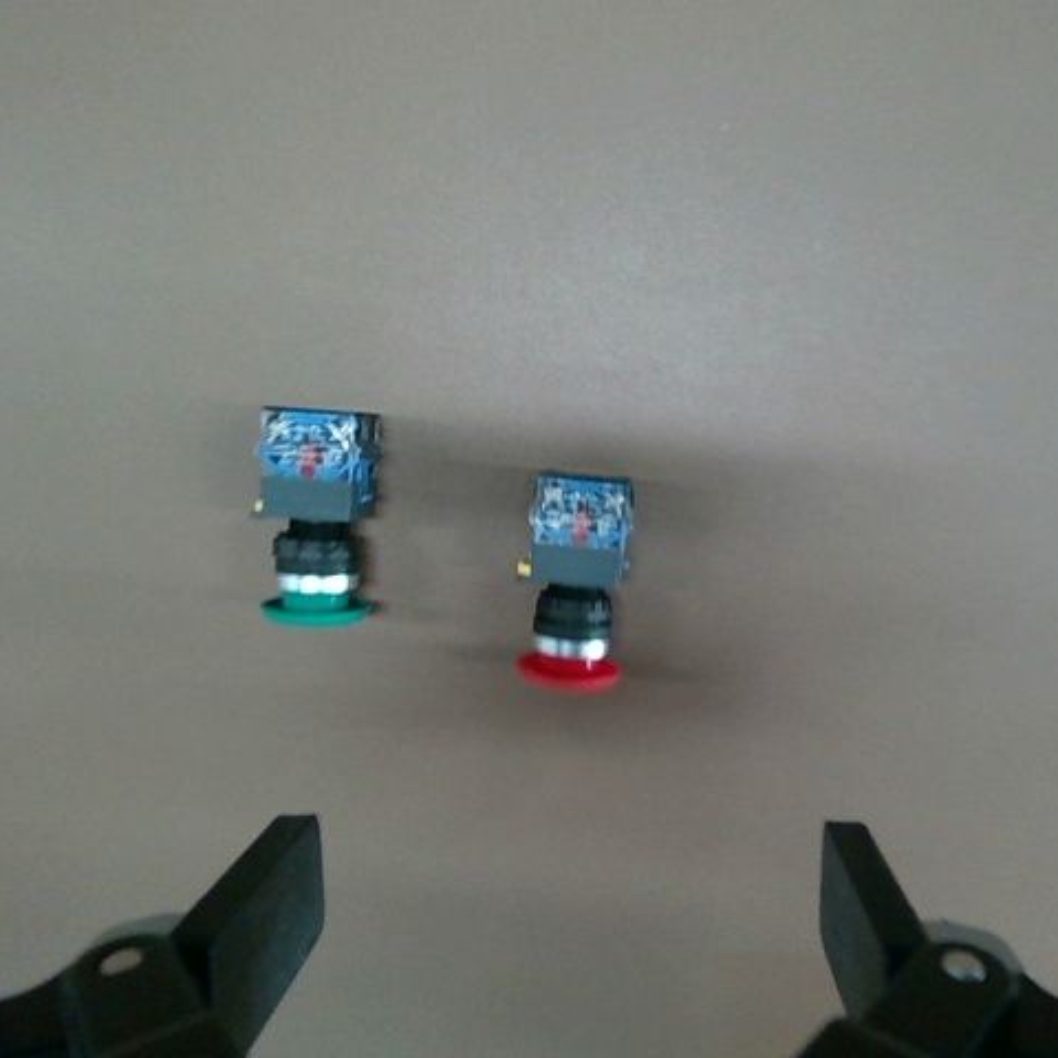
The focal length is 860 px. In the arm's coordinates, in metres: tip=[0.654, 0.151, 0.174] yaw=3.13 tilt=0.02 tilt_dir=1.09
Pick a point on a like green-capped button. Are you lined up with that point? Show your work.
Like green-capped button: pixel (316, 530)
Going straight down, the gripper lands at: (607, 638)
Offset right in the image ≈ -0.104 m
Offset up in the image ≈ 0.042 m
Image right, in the arm's axes = (cos(yaw), sin(yaw)) = (cos(3.13), sin(3.13)) = (-1.000, 0.012)
Image up, in the arm's axes = (-sin(yaw), cos(yaw)) = (-0.012, -1.000)
Move = offset right · image right + offset up · image up = -0.104 · (-1.000, 0.012) + 0.042 · (-0.012, -1.000) = (0.103, -0.043) m
Goal = tip + move = (0.654, 0.151) + (0.103, -0.043) = (0.757, 0.108) m
Length of the move = √(0.103² + (-0.043)²) = 0.112 m
Lined up (within 0.02 m)? 0.112 ≥ 0.02, so no
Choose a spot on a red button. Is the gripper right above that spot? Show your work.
Red button: pixel (576, 587)
Going straight down, the gripper lands at: (607, 638)
Offset right in the image ≈ -0.011 m
Offset up in the image ≈ 0.019 m
Image right, in the arm's axes = (cos(yaw), sin(yaw)) = (cos(3.13), sin(3.13)) = (-1.000, 0.012)
Image up, in the arm's axes = (-sin(yaw), cos(yaw)) = (-0.012, -1.000)
Move = offset right · image right + offset up · image up = -0.011 · (-1.000, 0.012) + 0.019 · (-0.012, -1.000) = (0.011, -0.019) m
Goal = tip + move = (0.654, 0.151) + (0.011, -0.019) = (0.665, 0.132) m
Length of the move = √(0.011² + (-0.019)²) = 0.022 m
Lined up (within 0.02 m)? 0.022 ≥ 0.02, so no
